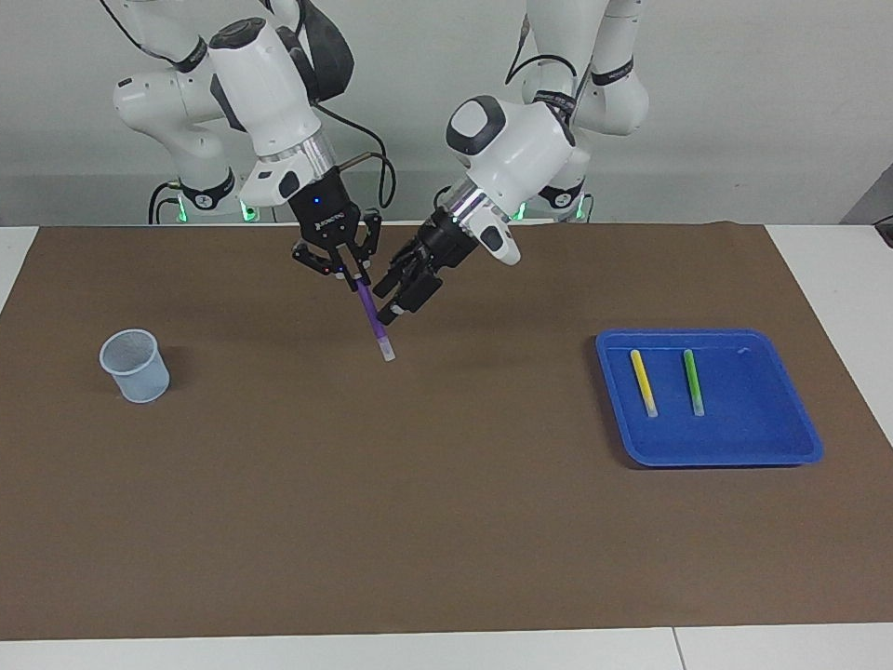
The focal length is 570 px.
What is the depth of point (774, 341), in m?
1.060
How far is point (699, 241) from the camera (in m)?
1.234
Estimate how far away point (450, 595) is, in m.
0.818
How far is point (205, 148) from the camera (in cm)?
120.2
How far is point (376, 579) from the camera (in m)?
0.826
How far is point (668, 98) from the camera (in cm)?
173.9
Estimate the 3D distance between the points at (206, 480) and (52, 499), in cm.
23.3
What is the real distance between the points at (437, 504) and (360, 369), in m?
0.277
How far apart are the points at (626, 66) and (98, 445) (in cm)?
114.8
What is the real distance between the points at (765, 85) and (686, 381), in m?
1.222
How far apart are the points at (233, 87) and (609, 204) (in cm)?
175.0
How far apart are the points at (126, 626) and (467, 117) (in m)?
0.832
